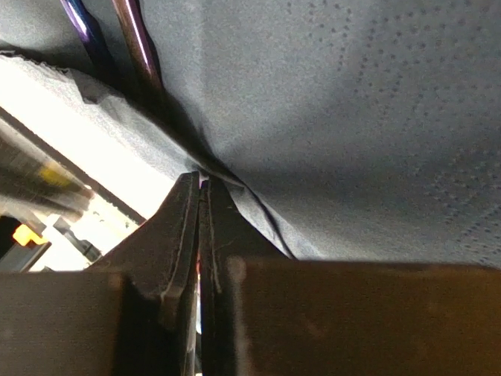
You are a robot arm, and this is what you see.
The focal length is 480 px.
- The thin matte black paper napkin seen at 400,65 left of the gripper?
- no
